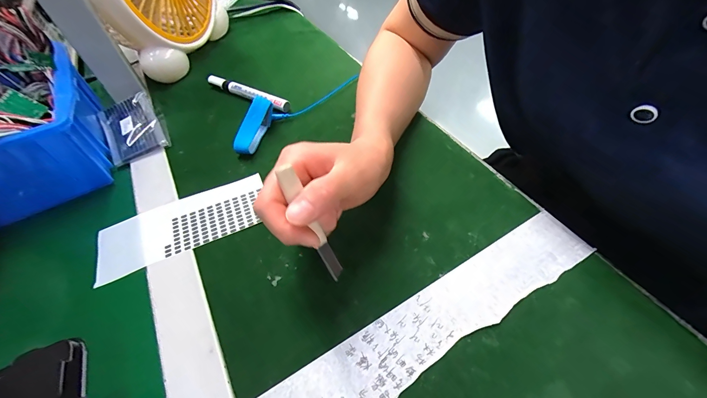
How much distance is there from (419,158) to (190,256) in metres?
0.246

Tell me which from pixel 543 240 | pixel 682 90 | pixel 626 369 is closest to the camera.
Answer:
pixel 682 90

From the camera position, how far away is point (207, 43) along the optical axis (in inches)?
20.31

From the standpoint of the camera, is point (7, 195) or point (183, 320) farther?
point (7, 195)

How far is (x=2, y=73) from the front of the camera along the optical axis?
31.8cm

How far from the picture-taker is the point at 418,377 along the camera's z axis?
21.0cm

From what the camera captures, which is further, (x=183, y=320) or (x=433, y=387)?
(x=183, y=320)

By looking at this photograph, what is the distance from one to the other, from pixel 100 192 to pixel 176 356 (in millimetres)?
226

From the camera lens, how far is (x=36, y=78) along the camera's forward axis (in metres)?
0.328

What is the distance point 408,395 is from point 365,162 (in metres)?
0.161

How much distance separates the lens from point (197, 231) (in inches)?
11.58

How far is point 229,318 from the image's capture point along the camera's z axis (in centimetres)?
24.3

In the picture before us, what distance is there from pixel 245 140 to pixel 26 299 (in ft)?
0.930

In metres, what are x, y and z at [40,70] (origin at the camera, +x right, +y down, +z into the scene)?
(-0.326, -0.134, 0.320)

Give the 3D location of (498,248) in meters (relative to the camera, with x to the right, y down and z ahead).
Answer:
(0.125, 0.043, 0.266)

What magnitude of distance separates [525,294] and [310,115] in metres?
0.304

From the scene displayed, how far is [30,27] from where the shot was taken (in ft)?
1.121

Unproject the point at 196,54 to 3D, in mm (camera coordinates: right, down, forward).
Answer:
(-250, -230, 490)

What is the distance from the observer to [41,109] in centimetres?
31.9

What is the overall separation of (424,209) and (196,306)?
0.706 feet

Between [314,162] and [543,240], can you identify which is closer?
[314,162]

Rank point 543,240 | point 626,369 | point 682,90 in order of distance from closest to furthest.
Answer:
point 682,90 < point 626,369 < point 543,240

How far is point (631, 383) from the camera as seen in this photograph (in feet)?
0.655
